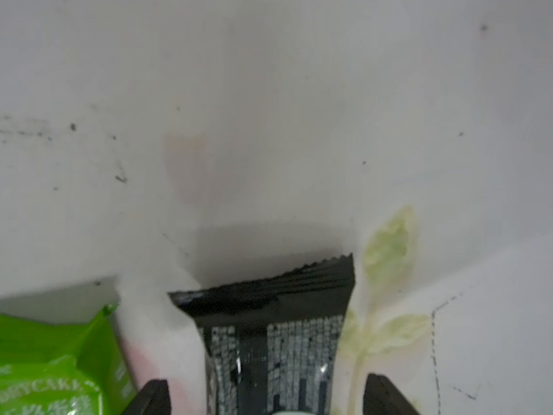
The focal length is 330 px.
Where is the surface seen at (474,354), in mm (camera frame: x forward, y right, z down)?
(122, 72, 50)

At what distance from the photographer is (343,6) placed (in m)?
0.08

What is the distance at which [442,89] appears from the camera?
90 mm

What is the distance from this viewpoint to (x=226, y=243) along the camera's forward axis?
10.0 centimetres

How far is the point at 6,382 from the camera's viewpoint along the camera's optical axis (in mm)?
95

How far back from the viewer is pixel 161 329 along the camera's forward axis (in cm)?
10.9

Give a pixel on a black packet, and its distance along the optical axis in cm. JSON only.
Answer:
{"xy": [271, 353], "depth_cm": 9.8}

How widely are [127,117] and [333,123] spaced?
0.06 m

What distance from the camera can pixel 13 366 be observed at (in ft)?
0.30

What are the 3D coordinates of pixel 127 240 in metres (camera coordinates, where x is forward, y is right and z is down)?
(0.098, -0.045, 0.009)

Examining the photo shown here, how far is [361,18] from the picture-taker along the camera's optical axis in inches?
3.27

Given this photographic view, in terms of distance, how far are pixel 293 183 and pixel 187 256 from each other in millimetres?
39

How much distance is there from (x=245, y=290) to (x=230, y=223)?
19 millimetres

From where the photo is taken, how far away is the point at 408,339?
118 mm

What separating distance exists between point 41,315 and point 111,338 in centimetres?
2.4

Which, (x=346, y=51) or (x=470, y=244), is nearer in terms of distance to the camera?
(x=346, y=51)
